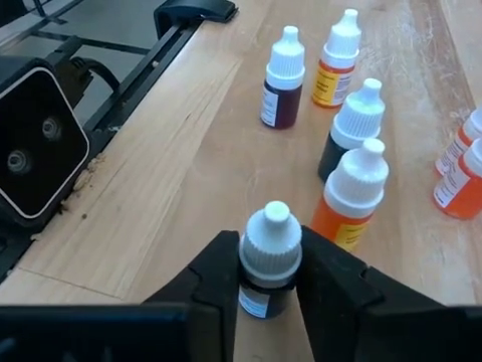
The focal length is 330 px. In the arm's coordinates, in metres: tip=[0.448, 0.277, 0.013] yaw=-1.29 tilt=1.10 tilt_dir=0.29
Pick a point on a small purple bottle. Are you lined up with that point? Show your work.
Small purple bottle: at (270, 255)
Going straight down, the gripper lands at: (264, 260)
Gap right in the picture ≈ -0.001 m
Gap up in the picture ≈ -0.019 m
Picture right, in the arm's axes = (cos(yaw), sin(yaw)) = (cos(-1.29), sin(-1.29)) = (0.277, -0.961)
Picture up, in the arm's axes = (-sin(yaw), cos(yaw)) = (0.961, 0.277)
Move = gap right * picture right + gap up * picture up = -0.001 * (0.277, -0.961) + (-0.019) * (0.961, 0.277) = (-0.019, -0.004) m
Goal = tip + move = (0.448, 0.277) + (-0.019, -0.004) = (0.429, 0.273) m
Distance to move = sqrt((-0.019)^2 + (-0.004)^2) = 0.019 m
Lined up (within 0.02 m)? 0.019 < 0.02, so yes
